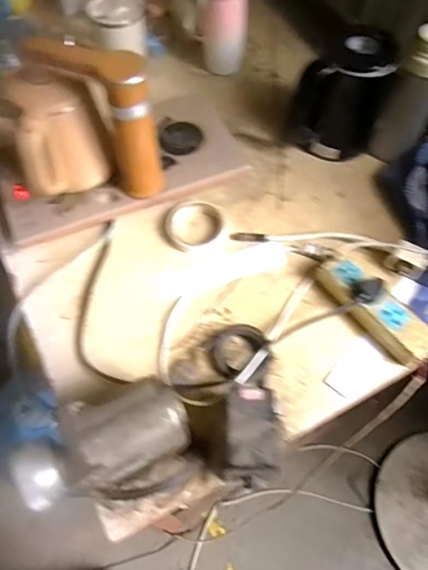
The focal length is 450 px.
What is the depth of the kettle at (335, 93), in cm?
71.2
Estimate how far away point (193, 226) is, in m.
0.685
